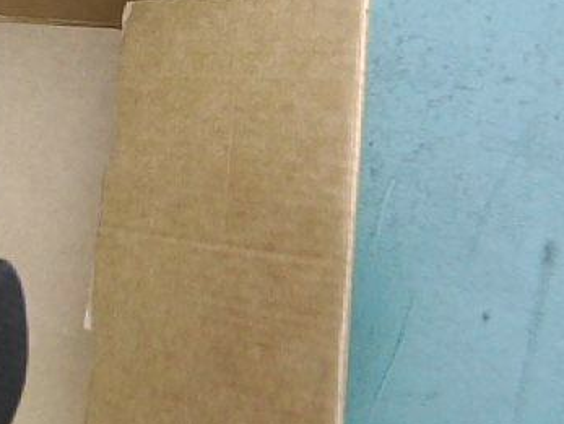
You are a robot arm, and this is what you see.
Question: I need to know which of pixel (524, 320) and pixel (212, 5) is farther from the camera.
Answer: pixel (524, 320)

Question: Distance from camera to pixel (509, 281): does it exceed 500 mm?
Answer: no

Question: Along the viewing direction, how far away is pixel (319, 296)? Measure in mm. Leave out the unit.
Answer: 216

Question: the depth at pixel (28, 111)? Measure in mm. Leave out the unit.
Answer: 340

Question: Depth estimate for pixel (65, 194), please. Measure in mm. Leave out the unit.
Answer: 340

Question: Estimate the camera's range to pixel (529, 325). Measure in mm. Leave out the unit.
Answer: 338

Question: Estimate the real-world distance between pixel (319, 296) and pixel (524, 320). Measure in mm. Leave out the unit.
Answer: 153

Question: How far is pixel (509, 281) to pixel (65, 194)? Measure in mm. Leave out the unit.
Answer: 188

